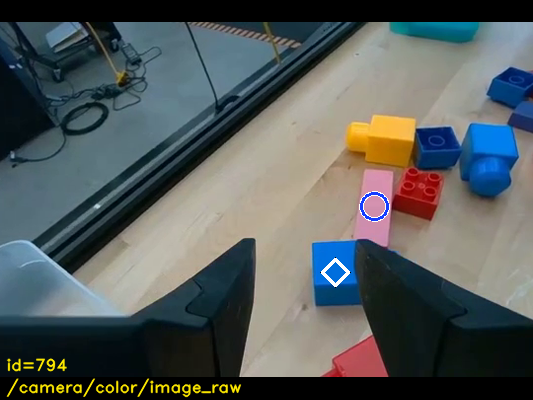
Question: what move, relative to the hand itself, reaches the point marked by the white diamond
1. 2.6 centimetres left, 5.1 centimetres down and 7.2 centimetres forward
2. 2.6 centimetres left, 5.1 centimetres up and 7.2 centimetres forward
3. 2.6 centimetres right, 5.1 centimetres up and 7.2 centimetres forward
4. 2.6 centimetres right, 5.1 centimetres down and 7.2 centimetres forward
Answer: 4

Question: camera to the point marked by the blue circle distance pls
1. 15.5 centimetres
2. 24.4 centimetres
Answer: 2

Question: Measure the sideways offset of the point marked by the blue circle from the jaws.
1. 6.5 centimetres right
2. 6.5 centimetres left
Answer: 1

